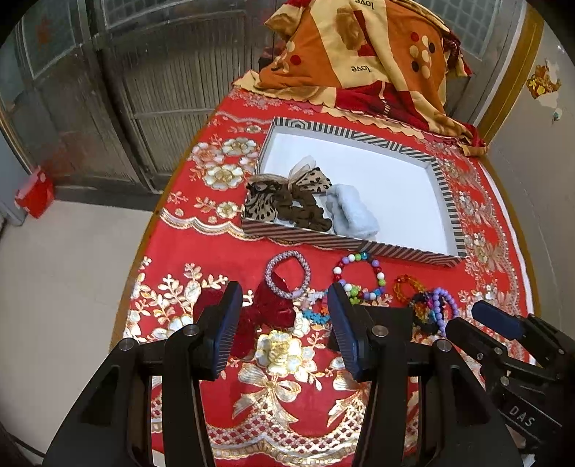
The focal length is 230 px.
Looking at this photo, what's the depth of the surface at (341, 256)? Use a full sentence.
In camera coordinates, the surface at (341, 256) has a depth of 28.2 cm.
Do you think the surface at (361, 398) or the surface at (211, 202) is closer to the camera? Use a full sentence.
Looking at the surface at (361, 398) and the surface at (211, 202), the camera sits closer to the surface at (361, 398).
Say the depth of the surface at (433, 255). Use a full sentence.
The camera is separated from the surface at (433, 255) by 25.9 cm.
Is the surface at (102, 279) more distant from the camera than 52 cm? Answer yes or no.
Yes
